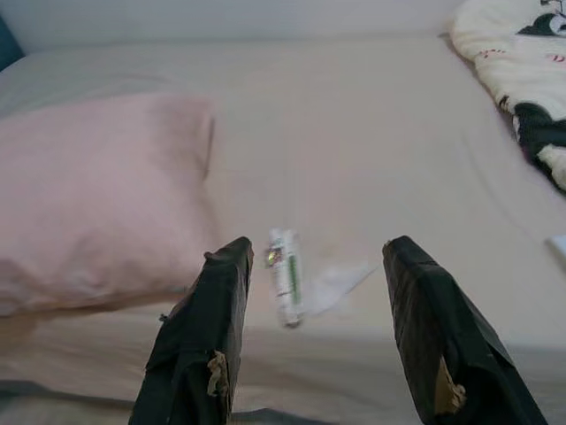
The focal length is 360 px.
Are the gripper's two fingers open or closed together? The gripper's two fingers are open, with a gap between them.
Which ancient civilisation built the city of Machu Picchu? The Inca civilisation built Machu Picchu.
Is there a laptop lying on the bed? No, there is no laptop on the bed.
Give me the range from the camera to the green label at column 286, row 273. (Unit: mm) 449 mm
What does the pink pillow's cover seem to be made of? Soft fabric
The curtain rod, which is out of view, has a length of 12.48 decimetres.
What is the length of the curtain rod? The curtain rod is 12.48 decimetres long.
